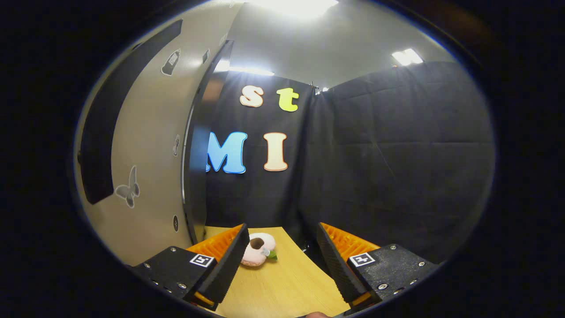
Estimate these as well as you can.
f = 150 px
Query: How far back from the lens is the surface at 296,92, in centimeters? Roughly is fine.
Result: About 113 cm from the camera.
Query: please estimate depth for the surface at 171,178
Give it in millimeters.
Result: 215 mm from the camera.
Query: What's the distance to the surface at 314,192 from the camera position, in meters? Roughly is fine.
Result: Approximately 0.91 m.
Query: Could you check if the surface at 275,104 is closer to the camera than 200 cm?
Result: yes
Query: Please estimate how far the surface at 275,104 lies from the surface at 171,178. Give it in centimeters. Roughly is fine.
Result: The distance is about 101 cm.
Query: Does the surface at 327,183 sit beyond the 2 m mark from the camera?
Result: no
